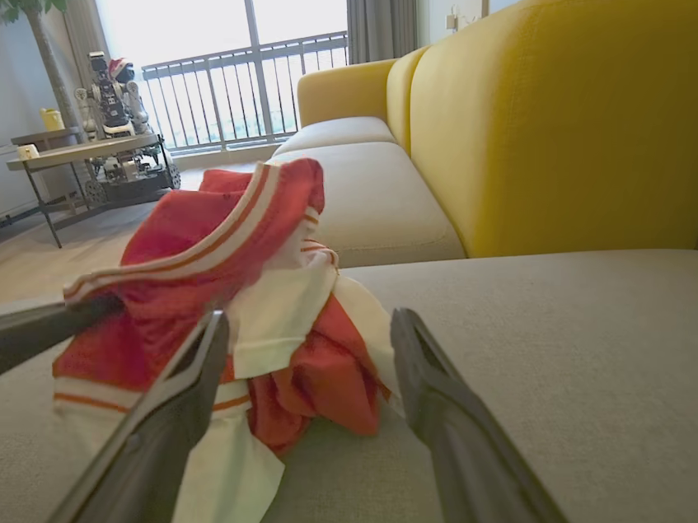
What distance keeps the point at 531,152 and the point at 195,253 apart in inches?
19.70

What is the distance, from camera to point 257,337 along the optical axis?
181 millimetres

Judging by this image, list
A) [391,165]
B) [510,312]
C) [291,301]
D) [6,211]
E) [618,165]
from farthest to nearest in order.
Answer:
[6,211] > [391,165] > [618,165] > [510,312] > [291,301]

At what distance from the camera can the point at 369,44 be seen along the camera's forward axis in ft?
10.146

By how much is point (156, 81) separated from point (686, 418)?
3.962 m

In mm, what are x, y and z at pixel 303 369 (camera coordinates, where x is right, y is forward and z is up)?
(-23, 204, -54)

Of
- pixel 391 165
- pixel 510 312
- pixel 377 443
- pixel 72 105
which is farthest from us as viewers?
pixel 72 105

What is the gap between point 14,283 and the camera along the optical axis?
1530 millimetres

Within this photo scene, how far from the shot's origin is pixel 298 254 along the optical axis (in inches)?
8.18

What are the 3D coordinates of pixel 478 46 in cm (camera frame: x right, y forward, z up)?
(19.9, 64.5, 33.2)

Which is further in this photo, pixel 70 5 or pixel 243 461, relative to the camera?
pixel 70 5

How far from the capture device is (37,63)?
8.622ft

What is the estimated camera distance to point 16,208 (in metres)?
2.142

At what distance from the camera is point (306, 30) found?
3.209 m

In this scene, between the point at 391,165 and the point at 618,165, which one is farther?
the point at 391,165

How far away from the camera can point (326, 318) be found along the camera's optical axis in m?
0.209

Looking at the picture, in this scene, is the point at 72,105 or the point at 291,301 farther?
the point at 72,105

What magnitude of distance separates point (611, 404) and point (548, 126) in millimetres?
380

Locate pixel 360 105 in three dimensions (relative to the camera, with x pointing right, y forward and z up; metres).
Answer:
(0.069, 2.503, 0.958)

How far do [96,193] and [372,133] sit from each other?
1.875 m

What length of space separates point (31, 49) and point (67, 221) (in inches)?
65.13

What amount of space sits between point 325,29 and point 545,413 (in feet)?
11.612

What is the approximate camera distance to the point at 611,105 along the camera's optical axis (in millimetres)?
514
